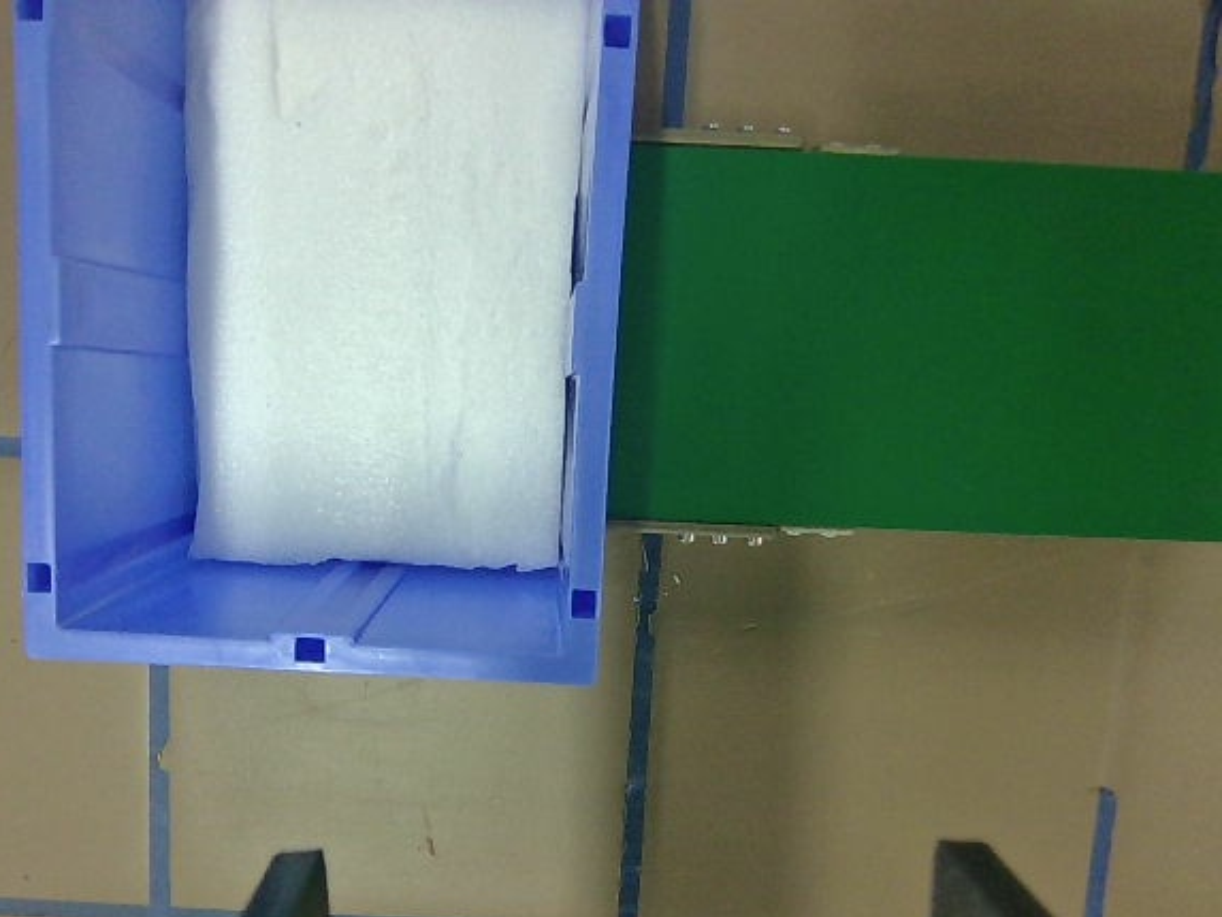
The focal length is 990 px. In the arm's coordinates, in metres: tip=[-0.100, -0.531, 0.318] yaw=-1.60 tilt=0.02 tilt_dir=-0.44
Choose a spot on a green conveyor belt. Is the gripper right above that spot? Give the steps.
Green conveyor belt: at (896, 342)
Spot straight below the gripper: (580, 629)
Gap right in the picture ≈ 0.131 m
Gap up in the picture ≈ 0.101 m
Picture right, in the arm's axes = (cos(yaw), sin(yaw)) = (cos(-1.60), sin(-1.60)) = (-0.029, -1.000)
Picture up, in the arm's axes = (-sin(yaw), cos(yaw)) = (1.000, -0.029)
Move = gap right × picture right + gap up × picture up = 0.131 × (-0.029, -1.000) + 0.101 × (1.000, -0.029) = (0.097, -0.134) m
Target = tip + move = (-0.100, -0.531) + (0.097, -0.134) = (-0.003, -0.665) m
Distance to move = √(0.097² + (-0.134)²) = 0.165 m
Lined up (within 0.02 m)? 0.165 ≥ 0.02, so no
